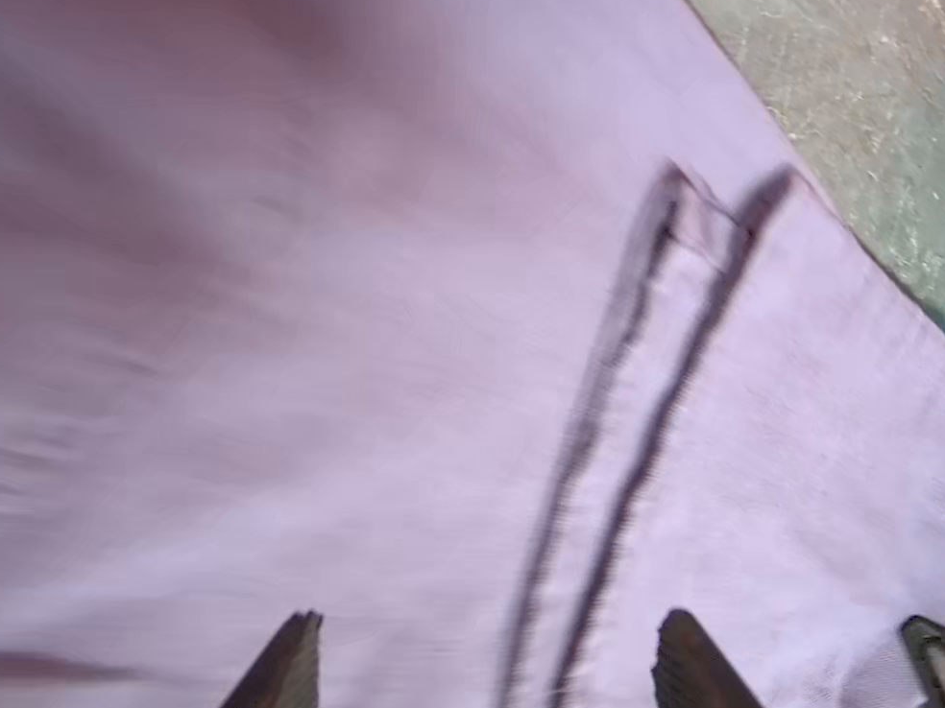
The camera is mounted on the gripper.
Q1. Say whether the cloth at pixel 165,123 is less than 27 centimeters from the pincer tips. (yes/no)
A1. yes

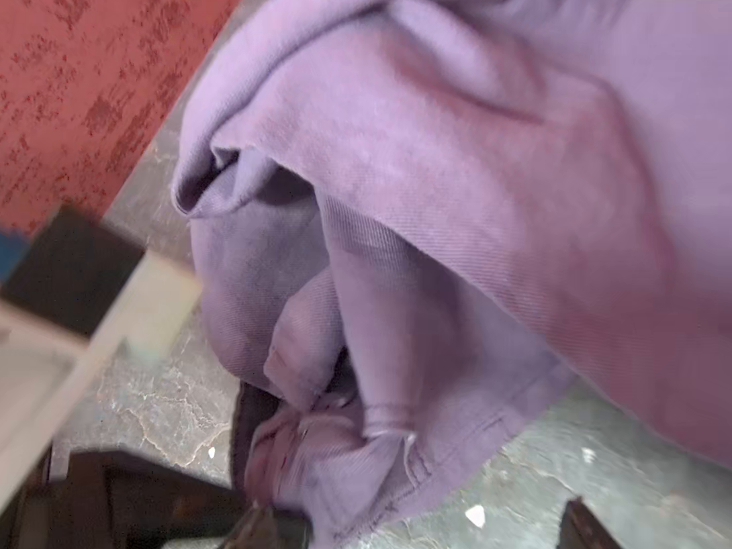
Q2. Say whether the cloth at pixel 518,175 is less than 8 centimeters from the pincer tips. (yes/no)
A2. no

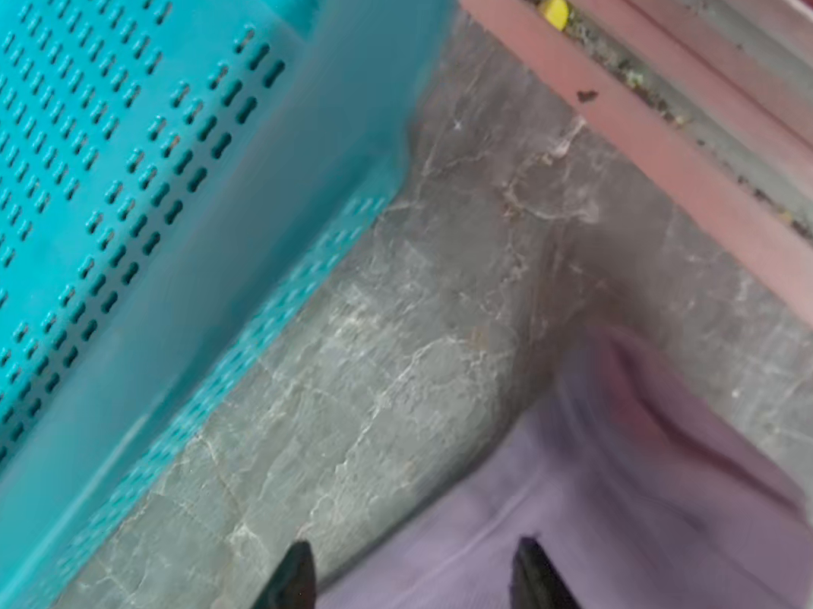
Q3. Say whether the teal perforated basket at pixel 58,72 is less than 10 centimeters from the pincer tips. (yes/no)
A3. no

